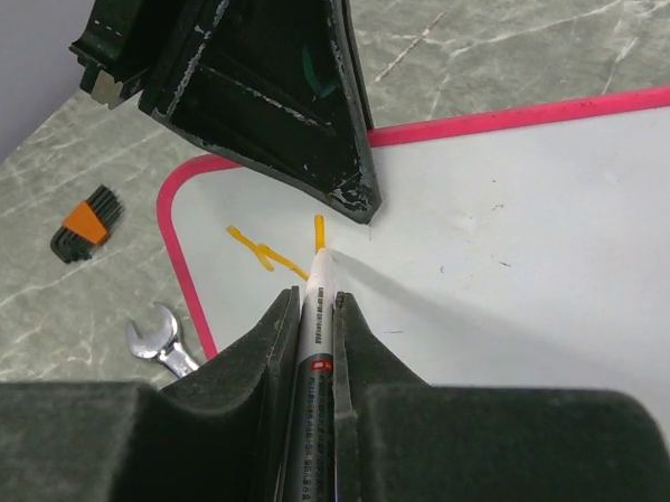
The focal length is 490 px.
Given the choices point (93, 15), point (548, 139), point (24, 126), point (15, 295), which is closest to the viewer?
point (93, 15)

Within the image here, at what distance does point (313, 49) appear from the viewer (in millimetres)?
142

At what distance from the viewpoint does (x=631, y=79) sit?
0.411 m

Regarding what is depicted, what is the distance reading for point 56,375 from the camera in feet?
1.374

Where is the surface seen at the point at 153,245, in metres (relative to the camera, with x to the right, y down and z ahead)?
(-0.166, -0.005, 0.446)

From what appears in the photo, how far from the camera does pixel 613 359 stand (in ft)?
0.667

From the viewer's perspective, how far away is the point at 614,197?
0.562 ft

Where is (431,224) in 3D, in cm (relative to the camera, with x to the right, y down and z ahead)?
(3.6, -1.0, 18.2)

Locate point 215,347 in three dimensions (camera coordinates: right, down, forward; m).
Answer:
(-0.053, 0.043, 0.216)

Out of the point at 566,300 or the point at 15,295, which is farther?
the point at 15,295

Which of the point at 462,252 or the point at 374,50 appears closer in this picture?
the point at 462,252

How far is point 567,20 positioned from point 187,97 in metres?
0.431

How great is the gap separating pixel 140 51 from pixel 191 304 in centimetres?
10.9

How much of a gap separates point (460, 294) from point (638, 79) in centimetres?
34.4

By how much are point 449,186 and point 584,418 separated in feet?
0.491

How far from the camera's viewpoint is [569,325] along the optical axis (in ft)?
0.646

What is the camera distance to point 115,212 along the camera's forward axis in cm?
46.5

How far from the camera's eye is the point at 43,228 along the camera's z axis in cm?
47.9

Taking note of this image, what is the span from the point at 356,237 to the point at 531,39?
36.6 cm

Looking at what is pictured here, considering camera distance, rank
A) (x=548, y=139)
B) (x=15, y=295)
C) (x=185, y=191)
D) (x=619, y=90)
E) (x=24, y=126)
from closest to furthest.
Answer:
(x=548, y=139) < (x=185, y=191) < (x=619, y=90) < (x=15, y=295) < (x=24, y=126)

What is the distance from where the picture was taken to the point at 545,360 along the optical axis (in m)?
0.209

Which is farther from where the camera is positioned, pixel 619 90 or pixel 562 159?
pixel 619 90

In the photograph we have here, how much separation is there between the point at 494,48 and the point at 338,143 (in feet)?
1.182
